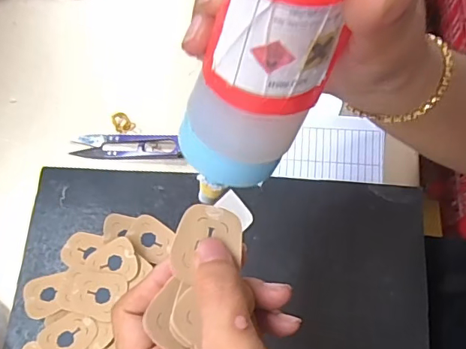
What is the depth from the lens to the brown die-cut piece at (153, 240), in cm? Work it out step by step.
Edges: (129, 227), (168, 256)
True span parallel to the image plane ≈ 3.7 cm
Apparent span = sqrt((168 - 129)^2 + (256 - 227)^2) = 49 px
Focal length ≈ 480 px
Distance = focal length * true span / apparent span = 480 * 3.7 / 49 = 36.2 cm
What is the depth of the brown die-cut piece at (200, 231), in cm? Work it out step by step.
Edges: (191, 206), (191, 283)
True span parallel to the image plane ≈ 3.5 cm
Apparent span = 283 - 206 = 77 px
Distance = focal length * true span / apparent span = 480 * 3.5 / 77 = 21.8 cm
